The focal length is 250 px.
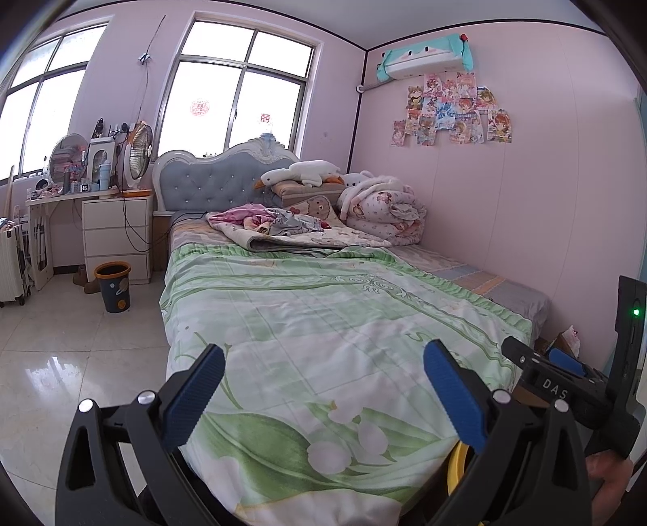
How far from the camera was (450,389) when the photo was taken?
0.09 metres

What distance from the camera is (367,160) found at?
8.219 feet

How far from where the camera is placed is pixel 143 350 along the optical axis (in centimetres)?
97.9

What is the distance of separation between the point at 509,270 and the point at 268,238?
1.57 meters

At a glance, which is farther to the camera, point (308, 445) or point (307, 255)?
point (307, 255)

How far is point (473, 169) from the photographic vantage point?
1528 mm

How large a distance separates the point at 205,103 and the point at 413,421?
2.70 m

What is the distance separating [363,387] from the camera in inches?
13.29

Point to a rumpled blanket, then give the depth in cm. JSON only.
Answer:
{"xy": [295, 229], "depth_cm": 134.4}

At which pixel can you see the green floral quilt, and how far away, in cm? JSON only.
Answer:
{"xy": [307, 324], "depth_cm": 50.7}

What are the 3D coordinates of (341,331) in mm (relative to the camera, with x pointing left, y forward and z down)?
(-36, 501, 114)

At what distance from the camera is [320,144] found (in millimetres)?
2454

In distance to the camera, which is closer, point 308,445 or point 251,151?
point 308,445

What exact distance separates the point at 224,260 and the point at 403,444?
2.346 ft

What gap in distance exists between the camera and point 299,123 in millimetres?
2333

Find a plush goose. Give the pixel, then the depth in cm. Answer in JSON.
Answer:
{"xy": [299, 173], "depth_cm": 197.8}

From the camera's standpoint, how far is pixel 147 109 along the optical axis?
1371 millimetres

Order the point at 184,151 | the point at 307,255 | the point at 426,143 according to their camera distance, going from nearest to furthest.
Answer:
the point at 307,255
the point at 184,151
the point at 426,143

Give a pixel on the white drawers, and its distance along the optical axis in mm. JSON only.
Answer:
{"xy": [117, 235], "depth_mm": 1350}

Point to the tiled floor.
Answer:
(61, 364)

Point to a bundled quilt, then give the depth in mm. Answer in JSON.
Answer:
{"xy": [384, 211], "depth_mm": 1645}

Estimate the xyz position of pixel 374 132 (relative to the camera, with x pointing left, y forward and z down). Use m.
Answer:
(-0.551, 2.360, -1.571)

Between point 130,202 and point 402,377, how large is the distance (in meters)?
1.96
